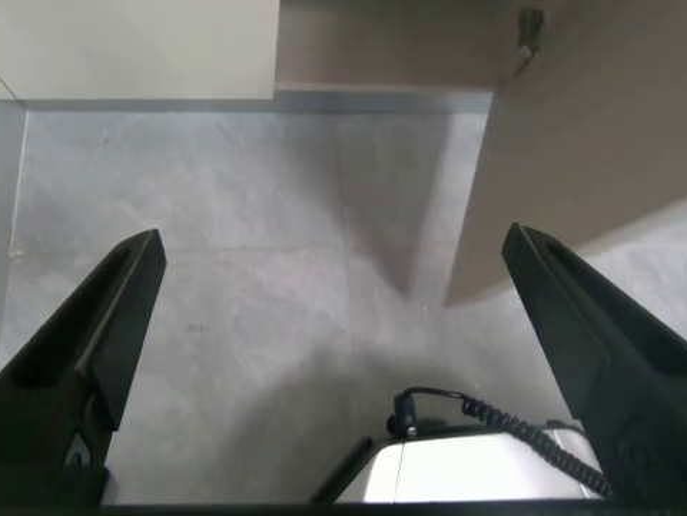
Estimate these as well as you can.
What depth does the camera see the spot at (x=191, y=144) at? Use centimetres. 81.2cm
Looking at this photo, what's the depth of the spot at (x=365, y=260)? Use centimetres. 81.5cm
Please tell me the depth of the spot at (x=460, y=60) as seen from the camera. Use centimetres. 78.9cm
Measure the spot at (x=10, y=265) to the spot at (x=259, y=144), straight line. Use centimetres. 45.9cm
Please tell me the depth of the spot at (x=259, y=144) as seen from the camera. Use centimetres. 84.2cm
